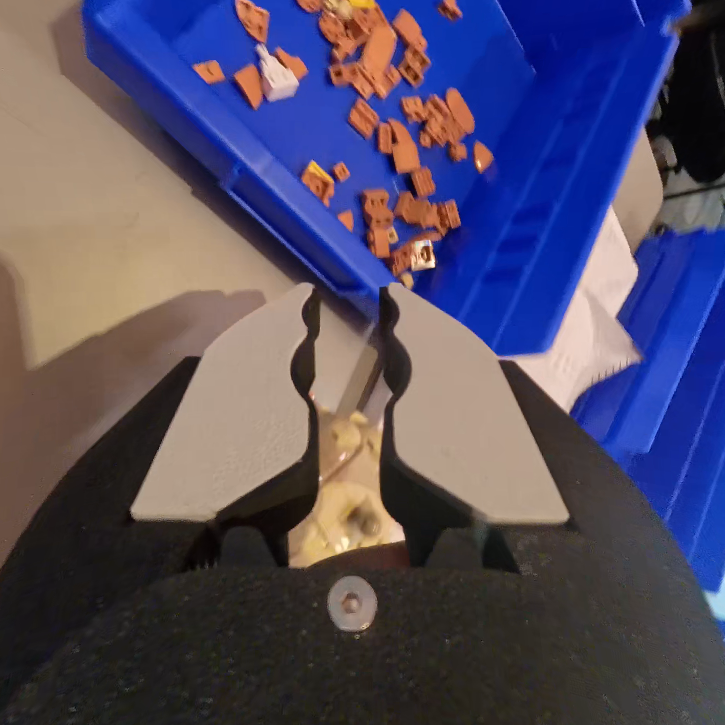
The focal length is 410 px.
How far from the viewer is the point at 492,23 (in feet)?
0.957

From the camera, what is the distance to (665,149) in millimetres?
1930

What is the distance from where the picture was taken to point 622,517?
6.8 cm

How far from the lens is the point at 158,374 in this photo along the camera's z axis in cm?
19.0

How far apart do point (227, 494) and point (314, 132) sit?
213 millimetres

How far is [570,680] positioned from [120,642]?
0.161ft

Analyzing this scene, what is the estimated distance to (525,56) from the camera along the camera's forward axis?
31.7 centimetres

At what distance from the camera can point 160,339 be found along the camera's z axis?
0.618 ft

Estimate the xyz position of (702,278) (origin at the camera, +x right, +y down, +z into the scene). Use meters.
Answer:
(0.307, -0.080, 0.377)

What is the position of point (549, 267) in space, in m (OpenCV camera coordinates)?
(0.095, -0.051, 0.210)

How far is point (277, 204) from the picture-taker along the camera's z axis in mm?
163

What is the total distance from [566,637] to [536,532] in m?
0.016

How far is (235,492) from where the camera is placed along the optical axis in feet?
0.222

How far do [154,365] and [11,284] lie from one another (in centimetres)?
6.2

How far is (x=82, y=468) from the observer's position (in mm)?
70

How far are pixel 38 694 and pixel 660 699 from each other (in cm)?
6.4

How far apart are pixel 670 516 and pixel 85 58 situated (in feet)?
1.969

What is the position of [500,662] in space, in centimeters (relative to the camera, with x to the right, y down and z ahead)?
(1.5, 3.2, 5.0)
